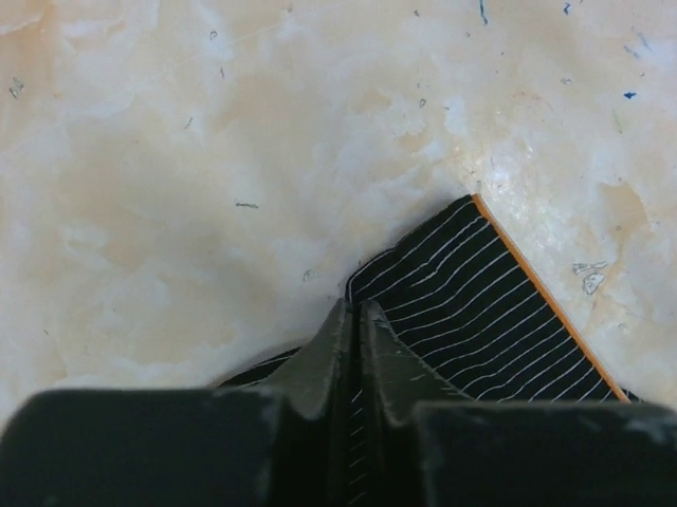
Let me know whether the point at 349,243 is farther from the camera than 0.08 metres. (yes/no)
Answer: Yes
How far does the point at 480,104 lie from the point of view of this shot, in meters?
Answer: Approximately 0.148 metres
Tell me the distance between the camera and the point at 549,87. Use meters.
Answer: Approximately 0.147 metres
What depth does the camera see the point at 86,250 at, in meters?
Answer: Approximately 0.154 metres
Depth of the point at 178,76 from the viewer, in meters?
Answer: Approximately 0.150 metres
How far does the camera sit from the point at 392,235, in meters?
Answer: Approximately 0.152 metres
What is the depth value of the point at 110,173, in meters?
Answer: Approximately 0.152 metres
